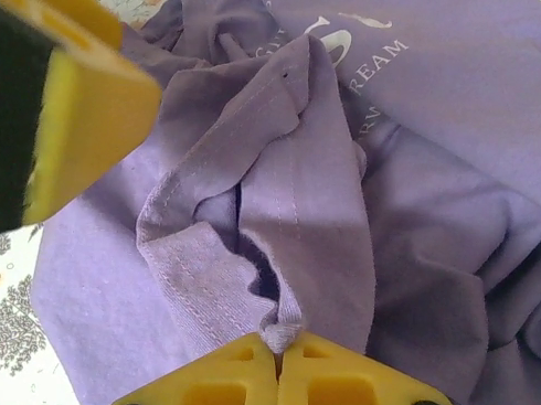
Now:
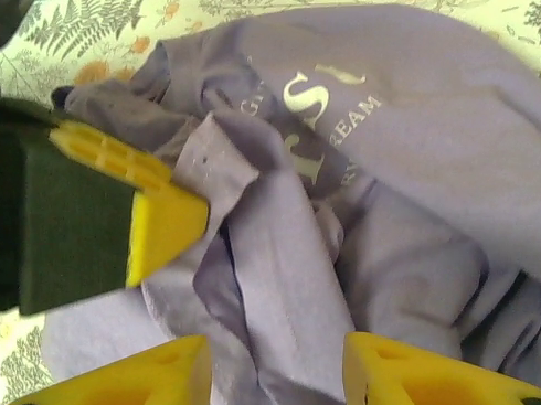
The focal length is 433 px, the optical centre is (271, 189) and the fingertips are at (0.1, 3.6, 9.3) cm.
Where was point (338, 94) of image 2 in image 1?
[362, 38]
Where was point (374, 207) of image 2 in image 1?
[396, 153]
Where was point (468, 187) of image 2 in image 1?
[501, 130]
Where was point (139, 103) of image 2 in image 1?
[149, 48]
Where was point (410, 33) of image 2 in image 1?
out of view
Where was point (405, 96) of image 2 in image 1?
[434, 43]
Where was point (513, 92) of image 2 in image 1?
out of view
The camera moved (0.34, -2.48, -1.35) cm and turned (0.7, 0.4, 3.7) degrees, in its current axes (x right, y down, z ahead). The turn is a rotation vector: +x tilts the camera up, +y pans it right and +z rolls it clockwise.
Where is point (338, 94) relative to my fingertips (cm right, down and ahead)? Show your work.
In image 1: (362, 38)
Lens distortion: small
Corrected for the turn = (362, 38) rotated by (-0.7, -0.4, -3.7) degrees = (349, 39)
Parallax in y = 39 − 94 = -55 px
Pixels from centre = 39 − 189 = -150 px
Depth = (focal length × move down − pixels from centre × move ahead) / parallax = (433 × (-2.48) − (-150) × (-1.35)) / (-55) = (-1073.84 − 202.5) / (-55) = -1276.34 / (-55) = 23.2 cm
Right of the camera = (x − centre x) × depth / focal length = (338 − 271) × 23.2 / 433 = 3.6 cm
Down from the camera = (y − centre y) × depth / focal length = (94 − 189) × 23.2 / 433 = -5.1 cm
From the fingertips = (right, down, depth) − fingertips = (3.6, -5.1, 23.2) − (0.1, 3.6, 9.3) = (3.5, -8.7, 13.9) cm
If I closed now, would that point be between the fingertips? no
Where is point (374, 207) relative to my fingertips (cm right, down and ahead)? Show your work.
In image 1: (396, 153)
Lens distortion: small
Corrected for the turn = (396, 153) rotated by (-0.7, -0.4, -3.7) degrees = (390, 151)
Parallax in y = 151 − 207 = -56 px
Pixels from centre = 151 − 189 = -38 px
Depth = (focal length × move down − pixels from centre × move ahead) / parallax = (433 × (-2.48) − (-38) × (-1.35)) / (-56) = (-1073.84 − 51.3) / (-56) = -1125.14 / (-56) = 20.1 cm
Right of the camera = (x − centre x) × depth / focal length = (374 − 271) × 20.1 / 433 = 4.8 cm
Down from the camera = (y − centre y) × depth / focal length = (207 − 189) × 20.1 / 433 = 0.8 cm
From the fingertips = (right, down, depth) − fingertips = (4.8, 0.8, 20.1) − (0.1, 3.6, 9.3) = (4.7, -2.8, 10.8) cm
If I closed now, would that point be between the fingertips? no
